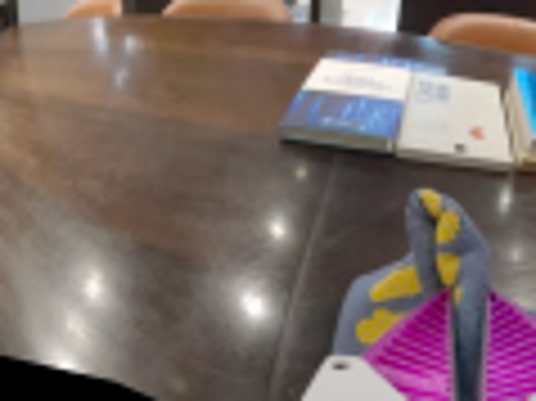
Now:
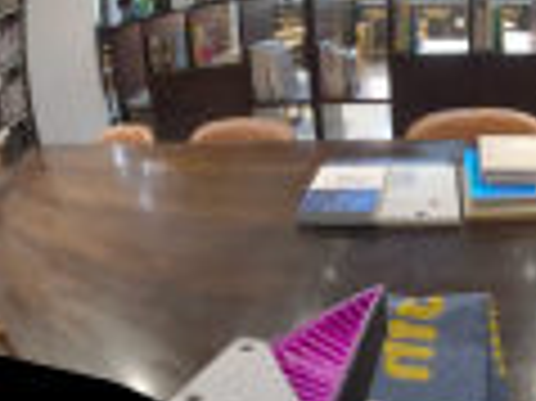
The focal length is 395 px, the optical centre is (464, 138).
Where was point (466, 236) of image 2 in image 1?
[512, 187]
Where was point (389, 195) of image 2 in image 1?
[414, 114]
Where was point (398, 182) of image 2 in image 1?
[426, 96]
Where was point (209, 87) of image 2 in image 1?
out of view
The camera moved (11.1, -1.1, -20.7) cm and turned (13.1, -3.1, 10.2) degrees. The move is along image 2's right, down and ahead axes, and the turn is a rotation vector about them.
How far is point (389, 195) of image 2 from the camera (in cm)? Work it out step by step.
Same point in image 1: (414, 114)
Lens distortion: small
Corrected for the turn = (414, 114) rotated by (-13.1, 3.1, -10.2) degrees = (440, 212)
Shift in x = 440 - 389 = 51 px
Pixels from centre = 440 - 464 = -24 px
Depth = (focal length * move right - pixels from centre * move ahead) / shift = (395 * 11.1 - (-24) * (-20.7)) / 51 = (4384.5 - 496.8) / 51 = 3887.7 / 51 = 76.2 cm
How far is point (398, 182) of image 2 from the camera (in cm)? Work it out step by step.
Same point in image 1: (426, 96)
Lens distortion: small
Corrected for the turn = (426, 96) rotated by (-13.1, 3.1, -10.2) degrees = (449, 192)
Shift in x = 449 - 398 = 51 px
Pixels from centre = 449 - 464 = -15 px
Depth = (focal length * move right - pixels from centre * move ahead) / shift = (395 * 11.1 - (-15) * (-20.7)) / 51 = (4384.5 - 310.5) / 51 = 4074 / 51 = 79.9 cm
